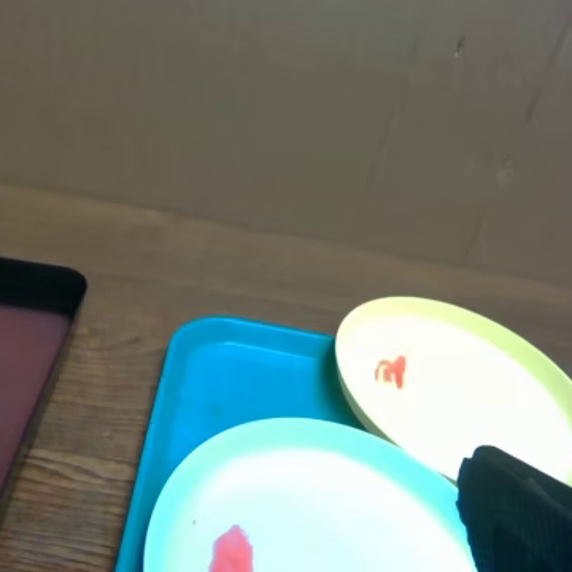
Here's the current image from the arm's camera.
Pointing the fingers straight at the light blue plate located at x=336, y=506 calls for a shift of seven centimetres right and seventeen centimetres down.
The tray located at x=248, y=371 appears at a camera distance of thirty-eight centimetres.
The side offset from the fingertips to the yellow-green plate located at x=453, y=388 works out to eighteen centimetres right.
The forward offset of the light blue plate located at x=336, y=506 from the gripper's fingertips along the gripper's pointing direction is thirteen centimetres.
